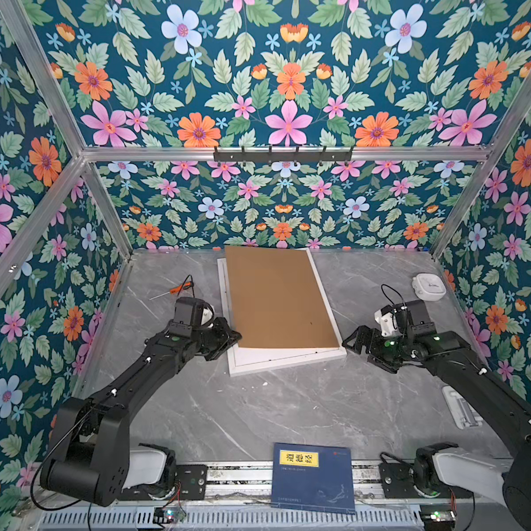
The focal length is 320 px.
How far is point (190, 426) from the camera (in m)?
0.835
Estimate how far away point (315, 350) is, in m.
0.934
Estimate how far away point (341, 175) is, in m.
1.019
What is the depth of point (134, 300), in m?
1.089
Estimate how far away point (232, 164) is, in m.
0.988
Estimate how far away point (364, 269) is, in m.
1.168
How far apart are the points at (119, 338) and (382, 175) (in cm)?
96.6
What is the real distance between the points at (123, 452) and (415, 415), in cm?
72.9
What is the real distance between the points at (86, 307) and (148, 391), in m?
0.610
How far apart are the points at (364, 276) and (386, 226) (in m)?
0.205
